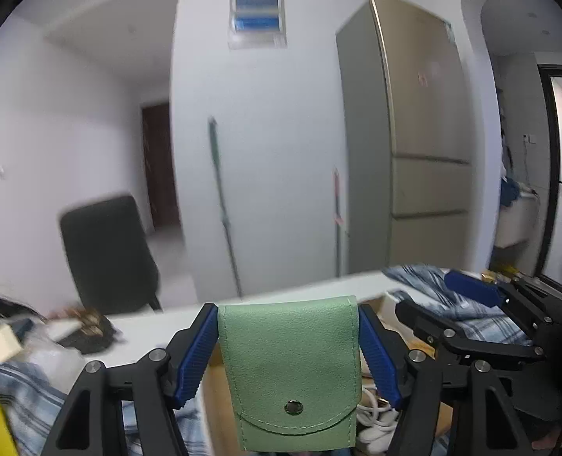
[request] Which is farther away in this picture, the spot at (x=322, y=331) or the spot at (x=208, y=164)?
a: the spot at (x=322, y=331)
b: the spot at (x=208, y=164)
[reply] b
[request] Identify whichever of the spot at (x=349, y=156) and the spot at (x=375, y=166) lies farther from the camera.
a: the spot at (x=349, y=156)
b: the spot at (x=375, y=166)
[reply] a
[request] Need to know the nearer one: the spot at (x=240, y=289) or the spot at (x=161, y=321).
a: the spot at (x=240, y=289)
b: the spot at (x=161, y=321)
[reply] b
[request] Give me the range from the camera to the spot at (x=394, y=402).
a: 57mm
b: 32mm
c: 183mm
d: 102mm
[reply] a
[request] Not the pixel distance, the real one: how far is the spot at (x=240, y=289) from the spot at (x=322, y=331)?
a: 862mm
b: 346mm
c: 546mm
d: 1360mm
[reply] d
